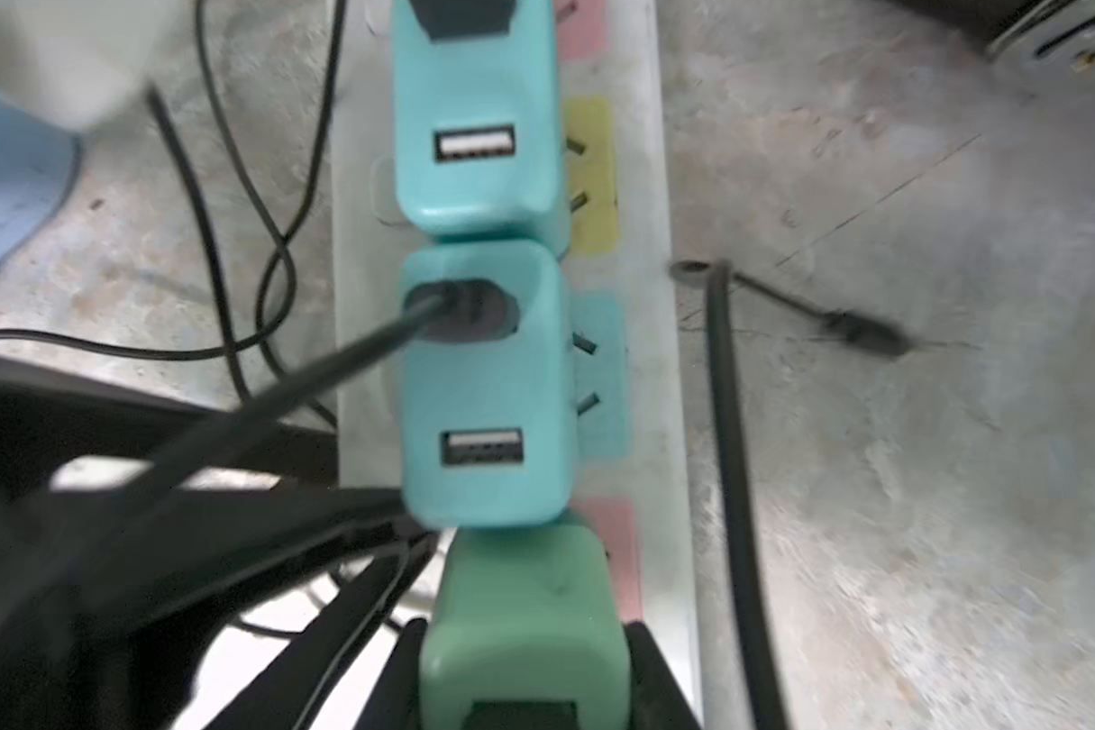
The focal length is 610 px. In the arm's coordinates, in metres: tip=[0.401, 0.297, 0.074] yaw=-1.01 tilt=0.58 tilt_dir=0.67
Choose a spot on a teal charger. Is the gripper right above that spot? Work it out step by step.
Teal charger: at (482, 376)
Where the gripper would land: (519, 658)
Error right in the image ≈ -0.006 m
Error up in the image ≈ 0.041 m
Image right, in the arm's axes = (cos(yaw), sin(yaw)) = (cos(-1.01), sin(-1.01)) = (0.532, -0.847)
Image up, in the arm's axes = (-sin(yaw), cos(yaw)) = (0.847, 0.532)
Move = error right × image right + error up × image up = -0.006 × (0.532, -0.847) + 0.041 × (0.847, 0.532) = (0.032, 0.027) m
Target = tip + move = (0.401, 0.297) + (0.032, 0.027) = (0.433, 0.324) m
Distance to move = √(0.032² + 0.027²) = 0.042 m
Lined up (within 0.02 m)? 0.042 ≥ 0.02, so no
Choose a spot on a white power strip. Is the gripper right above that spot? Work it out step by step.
White power strip: at (634, 67)
Where the gripper would land: (519, 658)
Error right in the image ≈ 0.023 m
Error up in the image ≈ 0.107 m
Image right, in the arm's axes = (cos(yaw), sin(yaw)) = (cos(-1.01), sin(-1.01)) = (0.532, -0.847)
Image up, in the arm's axes = (-sin(yaw), cos(yaw)) = (0.847, 0.532)
Move = error right × image right + error up × image up = 0.023 × (0.532, -0.847) + 0.107 × (0.847, 0.532) = (0.103, 0.037) m
Target = tip + move = (0.401, 0.297) + (0.103, 0.037) = (0.504, 0.334) m
Distance to move = √(0.103² + 0.037²) = 0.109 m
Lined up (within 0.02 m)? 0.109 ≥ 0.02, so no
